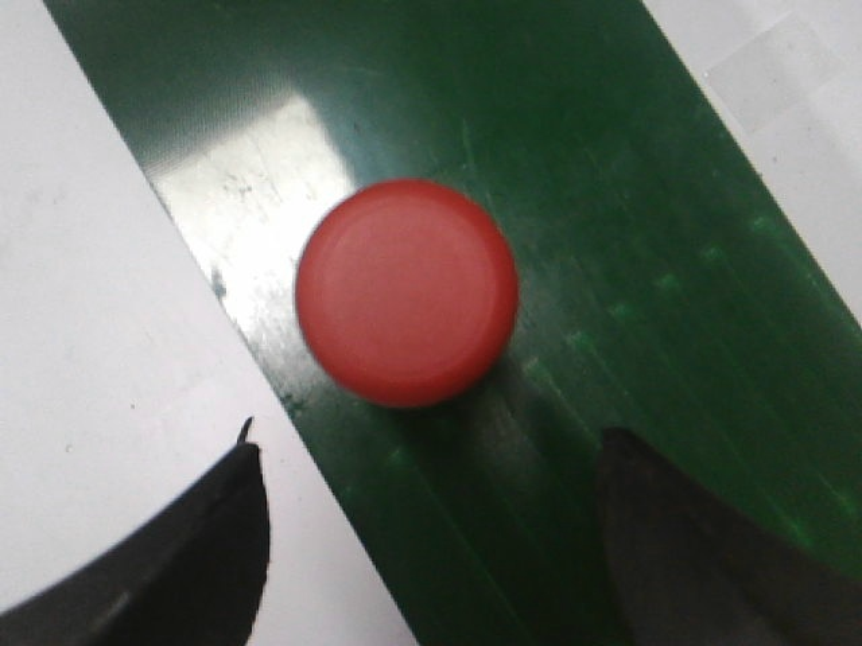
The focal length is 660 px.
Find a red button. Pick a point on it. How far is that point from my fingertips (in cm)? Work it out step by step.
Where the fingertips would meet: at (443, 489), depth ≈ 11.7 cm
Red button: at (408, 279), depth ≈ 10.0 cm
Forward = object depth − fingertip depth = 10.0 − 11.7 = -1.7 cm
Right of the fingertips ≈ -0.6 cm
Down from the fingertips ≈ -3.6 cm
Distance = √(forward² + right² + down²) = √((-1.7)² + (-0.6)² + (-3.6)²) = 4.0 cm
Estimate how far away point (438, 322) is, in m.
0.098
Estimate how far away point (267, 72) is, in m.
0.191
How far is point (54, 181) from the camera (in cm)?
25.9
